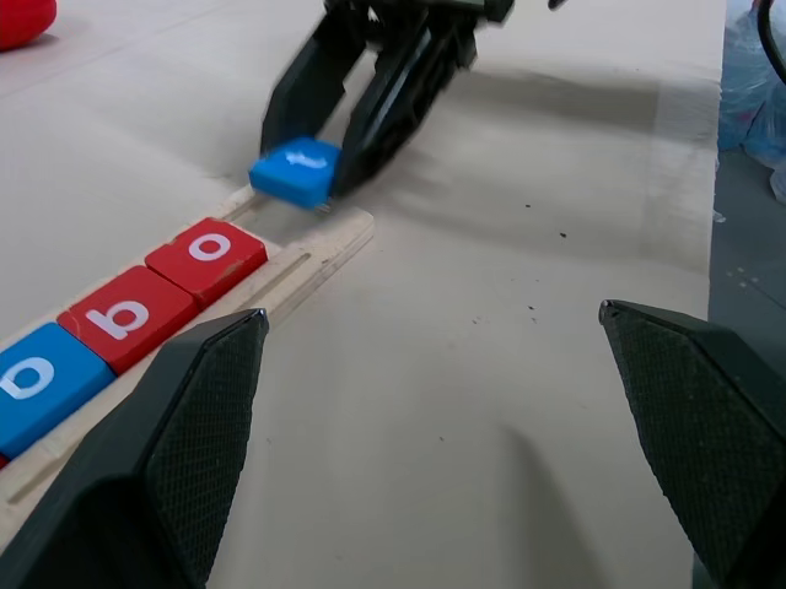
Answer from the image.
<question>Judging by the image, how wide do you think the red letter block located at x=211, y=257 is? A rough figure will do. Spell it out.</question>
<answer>three centimetres</answer>
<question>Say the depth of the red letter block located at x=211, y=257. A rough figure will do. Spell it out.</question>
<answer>seventeen centimetres</answer>
